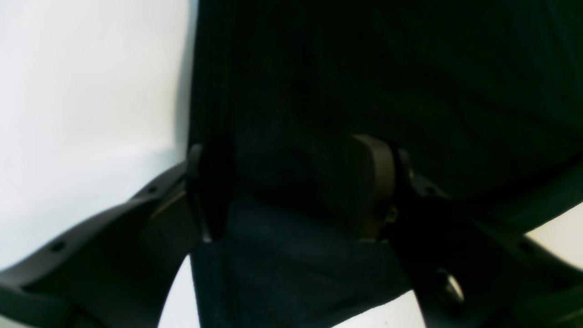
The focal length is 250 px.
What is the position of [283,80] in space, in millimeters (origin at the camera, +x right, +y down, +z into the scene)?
(-7, -42, 121)

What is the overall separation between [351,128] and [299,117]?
0.098 feet

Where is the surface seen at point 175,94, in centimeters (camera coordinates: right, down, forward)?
(-5.8, -3.4, 11.8)

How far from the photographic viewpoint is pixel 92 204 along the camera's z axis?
109 millimetres

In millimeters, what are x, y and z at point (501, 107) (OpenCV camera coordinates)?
(129, -38, 155)

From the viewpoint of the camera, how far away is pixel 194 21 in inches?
4.75

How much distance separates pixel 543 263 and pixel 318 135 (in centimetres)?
9.3

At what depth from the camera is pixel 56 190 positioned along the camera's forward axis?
105mm

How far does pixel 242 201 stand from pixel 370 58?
0.101m

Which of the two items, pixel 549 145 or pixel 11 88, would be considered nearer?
pixel 11 88

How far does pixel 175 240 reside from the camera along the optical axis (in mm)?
79

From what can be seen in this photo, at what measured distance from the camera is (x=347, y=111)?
0.432ft

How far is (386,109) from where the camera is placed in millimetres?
139

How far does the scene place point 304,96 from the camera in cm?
12.4

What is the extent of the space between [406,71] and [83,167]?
0.168 metres

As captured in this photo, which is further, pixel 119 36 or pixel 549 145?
pixel 549 145

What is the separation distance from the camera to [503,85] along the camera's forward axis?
154mm

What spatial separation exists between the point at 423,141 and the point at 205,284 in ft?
0.459

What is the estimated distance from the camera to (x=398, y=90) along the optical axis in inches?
5.50

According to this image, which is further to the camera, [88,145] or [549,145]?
[549,145]
